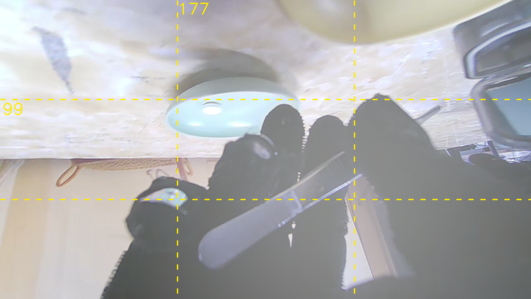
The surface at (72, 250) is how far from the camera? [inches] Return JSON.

{"value_in": 11.5}

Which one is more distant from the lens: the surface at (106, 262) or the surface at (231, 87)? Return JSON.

{"value": "surface at (106, 262)"}

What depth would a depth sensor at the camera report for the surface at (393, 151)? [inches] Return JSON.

{"value_in": 2.6}

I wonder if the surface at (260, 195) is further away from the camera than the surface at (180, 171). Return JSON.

{"value": false}

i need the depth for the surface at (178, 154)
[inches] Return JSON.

{"value_in": 14.5}

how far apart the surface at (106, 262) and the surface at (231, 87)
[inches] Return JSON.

{"value_in": 12.8}

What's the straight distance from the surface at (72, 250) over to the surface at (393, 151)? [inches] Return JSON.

{"value_in": 15.0}

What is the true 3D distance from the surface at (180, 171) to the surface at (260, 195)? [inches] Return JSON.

{"value_in": 14.5}

